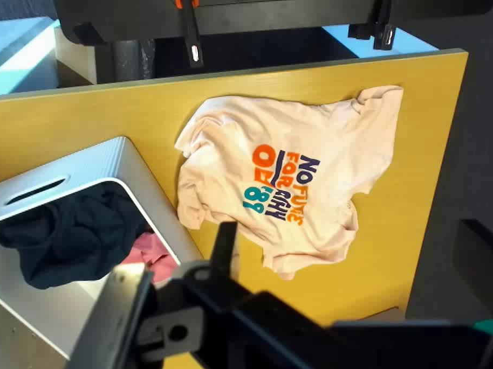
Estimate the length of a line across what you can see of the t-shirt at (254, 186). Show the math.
True span ≈ 40.8 cm
Edges: (178, 192), (376, 179)
Span in pixels = sqrt((376 - 178)^2 + (192 - 179)^2) = 198 px
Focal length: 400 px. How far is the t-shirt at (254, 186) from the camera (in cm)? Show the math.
Depth = focal length * true span / span in pixels = 400 * 40.8 / 198 = 82.4 cm
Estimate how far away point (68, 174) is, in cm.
62.2
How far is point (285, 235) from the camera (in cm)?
88.8
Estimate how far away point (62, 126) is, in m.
0.669
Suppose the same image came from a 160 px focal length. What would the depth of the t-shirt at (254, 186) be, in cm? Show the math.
Depth = focal length * true span / span in pixels = 160 * 40.8 / 198 = 33.0 cm
